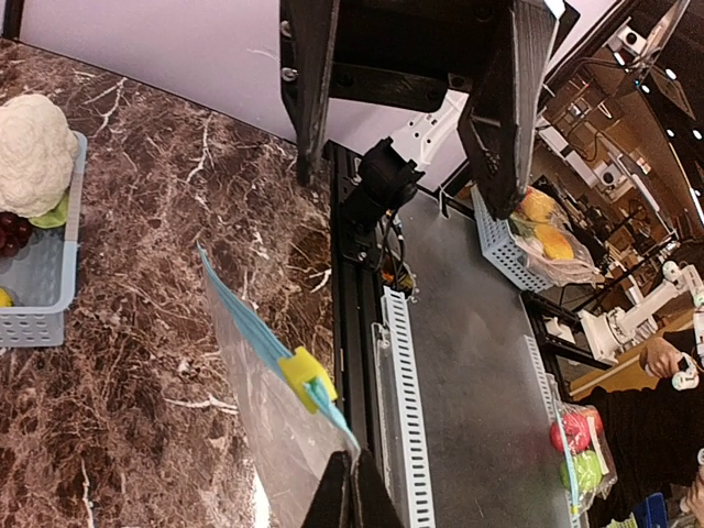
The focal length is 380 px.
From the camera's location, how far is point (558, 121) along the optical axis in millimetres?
677

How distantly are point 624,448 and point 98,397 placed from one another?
1.078m

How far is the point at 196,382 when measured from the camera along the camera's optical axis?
32.8cm

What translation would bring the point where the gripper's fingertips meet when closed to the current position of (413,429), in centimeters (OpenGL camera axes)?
(8.4, -14.7, -33.6)

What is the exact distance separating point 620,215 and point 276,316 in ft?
15.274

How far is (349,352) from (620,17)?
0.800 metres

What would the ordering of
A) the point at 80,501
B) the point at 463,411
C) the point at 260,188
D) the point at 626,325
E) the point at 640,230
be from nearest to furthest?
the point at 80,501
the point at 463,411
the point at 260,188
the point at 626,325
the point at 640,230

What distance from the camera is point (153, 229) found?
1.301 ft

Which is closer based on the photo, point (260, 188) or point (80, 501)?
point (80, 501)

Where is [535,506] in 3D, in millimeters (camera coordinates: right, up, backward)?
(299, -373, -449)

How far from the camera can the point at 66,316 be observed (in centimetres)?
28.6

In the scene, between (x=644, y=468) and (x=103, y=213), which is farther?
(x=644, y=468)

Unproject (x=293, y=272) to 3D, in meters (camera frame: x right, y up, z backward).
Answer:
(-0.063, -0.008, -0.478)

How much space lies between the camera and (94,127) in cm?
42.5

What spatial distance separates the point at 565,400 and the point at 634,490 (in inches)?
14.60

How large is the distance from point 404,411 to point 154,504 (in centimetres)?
30.3

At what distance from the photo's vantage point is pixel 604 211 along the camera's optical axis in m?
3.590

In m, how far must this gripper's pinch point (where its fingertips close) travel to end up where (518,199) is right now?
0.086

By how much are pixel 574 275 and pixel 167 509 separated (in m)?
0.855

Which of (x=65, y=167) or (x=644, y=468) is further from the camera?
(x=644, y=468)

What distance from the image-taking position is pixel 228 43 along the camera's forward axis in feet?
1.843

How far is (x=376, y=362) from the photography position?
462 millimetres

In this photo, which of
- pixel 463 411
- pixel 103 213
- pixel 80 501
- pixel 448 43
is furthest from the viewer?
pixel 463 411

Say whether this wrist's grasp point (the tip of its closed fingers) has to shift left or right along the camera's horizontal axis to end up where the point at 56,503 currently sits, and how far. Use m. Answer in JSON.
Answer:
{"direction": "left", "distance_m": 0.224}

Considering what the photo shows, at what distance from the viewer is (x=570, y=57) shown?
1.849ft

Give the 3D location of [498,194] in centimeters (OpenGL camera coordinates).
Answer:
(4.6, 2.1, -10.2)

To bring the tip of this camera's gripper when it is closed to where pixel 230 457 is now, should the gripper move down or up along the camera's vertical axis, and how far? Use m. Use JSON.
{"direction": "down", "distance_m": 0.119}
